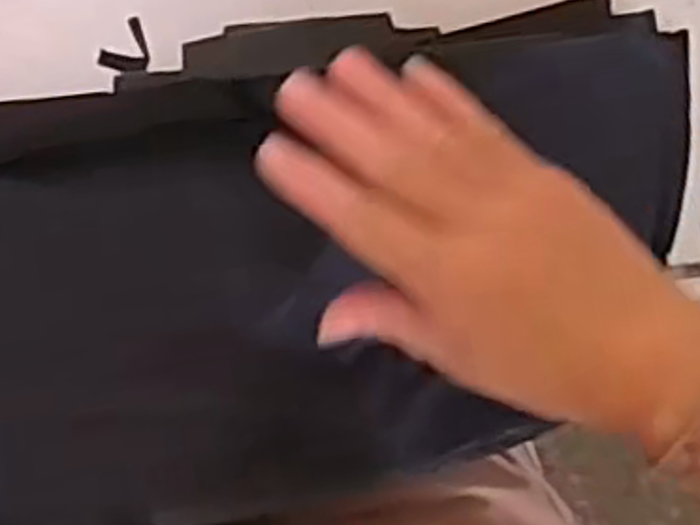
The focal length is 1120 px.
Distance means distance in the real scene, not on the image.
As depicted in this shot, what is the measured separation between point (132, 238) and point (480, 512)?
22.0 centimetres

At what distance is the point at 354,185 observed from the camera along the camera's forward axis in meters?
0.416

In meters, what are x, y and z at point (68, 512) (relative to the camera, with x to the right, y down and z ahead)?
(-0.119, 0.106, 0.474)

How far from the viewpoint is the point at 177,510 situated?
47.9 cm

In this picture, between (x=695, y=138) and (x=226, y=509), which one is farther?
(x=695, y=138)

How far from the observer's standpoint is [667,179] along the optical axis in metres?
0.538

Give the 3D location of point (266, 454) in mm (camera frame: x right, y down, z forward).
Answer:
(-36, 80, 481)

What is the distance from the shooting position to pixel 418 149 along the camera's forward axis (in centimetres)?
41.5

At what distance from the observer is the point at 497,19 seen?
0.533 metres

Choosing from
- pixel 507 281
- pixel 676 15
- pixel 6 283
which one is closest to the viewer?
pixel 507 281

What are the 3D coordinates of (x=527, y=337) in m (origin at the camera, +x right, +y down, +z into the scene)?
(0.062, 0.026, 0.412)

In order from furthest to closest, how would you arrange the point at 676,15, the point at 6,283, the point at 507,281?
the point at 676,15
the point at 6,283
the point at 507,281

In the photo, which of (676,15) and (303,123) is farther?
(676,15)

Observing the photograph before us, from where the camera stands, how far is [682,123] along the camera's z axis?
1.771ft

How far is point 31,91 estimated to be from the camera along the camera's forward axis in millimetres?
493

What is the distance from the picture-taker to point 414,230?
0.412m

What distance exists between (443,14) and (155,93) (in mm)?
146

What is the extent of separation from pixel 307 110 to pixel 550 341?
0.394 ft

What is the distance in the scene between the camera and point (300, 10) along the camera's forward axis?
1.708ft

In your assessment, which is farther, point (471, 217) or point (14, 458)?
point (14, 458)

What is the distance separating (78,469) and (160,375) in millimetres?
53

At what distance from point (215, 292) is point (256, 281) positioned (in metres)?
0.018

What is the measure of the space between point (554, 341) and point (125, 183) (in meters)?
0.187
